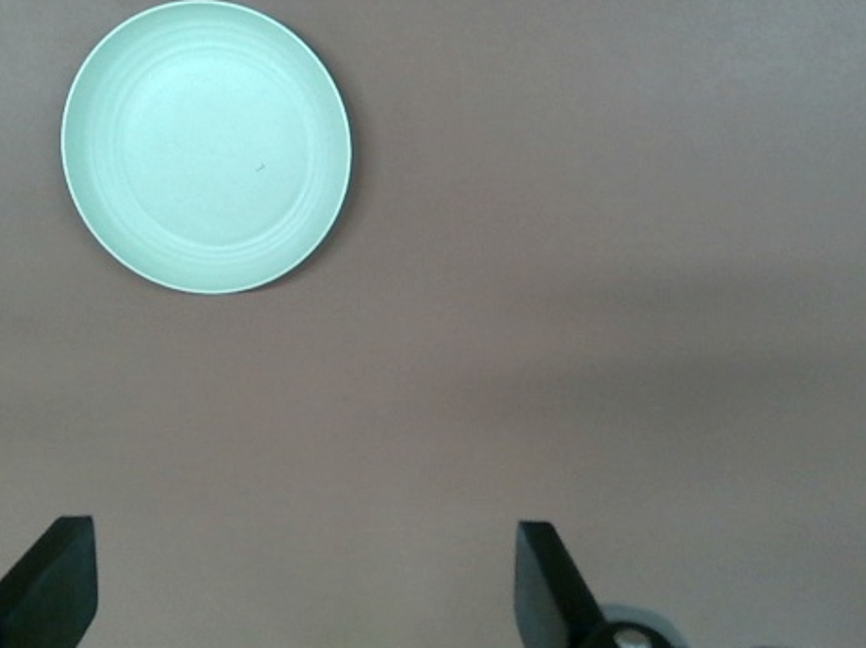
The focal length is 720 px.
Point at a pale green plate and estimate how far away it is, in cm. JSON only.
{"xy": [205, 140], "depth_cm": 57.1}
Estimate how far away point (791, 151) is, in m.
0.567
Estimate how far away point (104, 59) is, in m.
0.546
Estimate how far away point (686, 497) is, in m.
0.621
